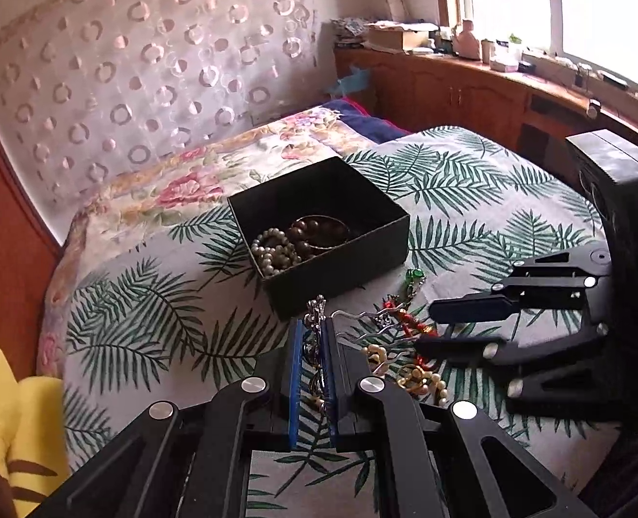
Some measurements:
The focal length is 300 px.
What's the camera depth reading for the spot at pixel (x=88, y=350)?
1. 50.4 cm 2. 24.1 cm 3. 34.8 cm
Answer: 2. 24.1 cm
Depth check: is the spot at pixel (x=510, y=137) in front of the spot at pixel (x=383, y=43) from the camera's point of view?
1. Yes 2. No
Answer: 1. Yes
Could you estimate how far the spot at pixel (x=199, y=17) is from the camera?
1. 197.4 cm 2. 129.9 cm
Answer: 2. 129.9 cm
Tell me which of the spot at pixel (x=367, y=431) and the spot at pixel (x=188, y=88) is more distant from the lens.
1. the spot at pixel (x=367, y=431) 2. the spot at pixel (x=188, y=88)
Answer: 2. the spot at pixel (x=188, y=88)
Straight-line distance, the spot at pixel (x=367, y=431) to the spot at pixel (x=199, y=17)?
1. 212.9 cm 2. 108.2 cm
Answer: 1. 212.9 cm
